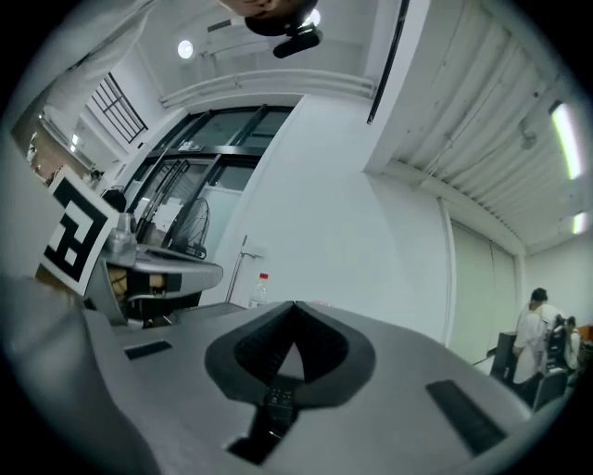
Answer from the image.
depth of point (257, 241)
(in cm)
115.1 cm
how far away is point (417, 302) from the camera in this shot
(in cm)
95.2 cm
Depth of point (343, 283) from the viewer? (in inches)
40.7 in
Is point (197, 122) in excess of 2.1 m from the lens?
Yes
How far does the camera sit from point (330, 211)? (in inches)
49.1 in
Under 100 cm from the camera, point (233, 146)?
No
